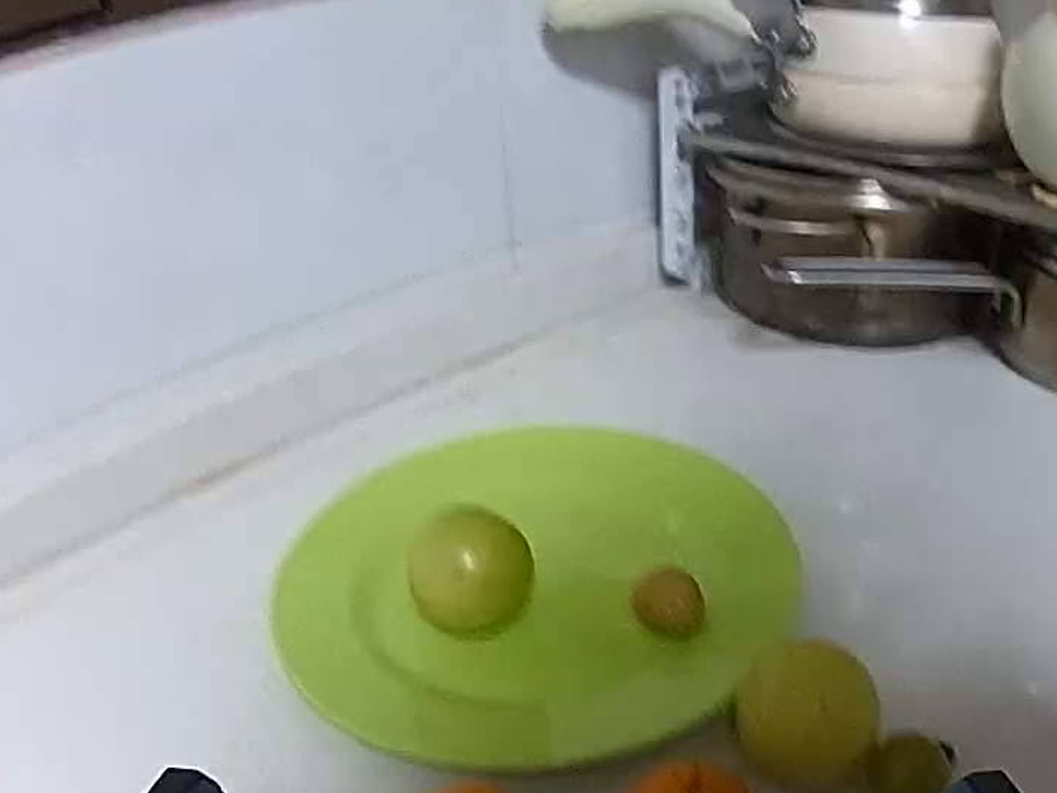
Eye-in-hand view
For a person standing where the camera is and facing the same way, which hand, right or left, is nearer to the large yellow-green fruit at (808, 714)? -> right
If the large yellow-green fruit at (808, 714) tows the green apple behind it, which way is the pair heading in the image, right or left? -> right
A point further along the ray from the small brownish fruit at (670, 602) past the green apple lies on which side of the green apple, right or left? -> left
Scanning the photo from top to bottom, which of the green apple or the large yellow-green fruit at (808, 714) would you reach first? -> the green apple
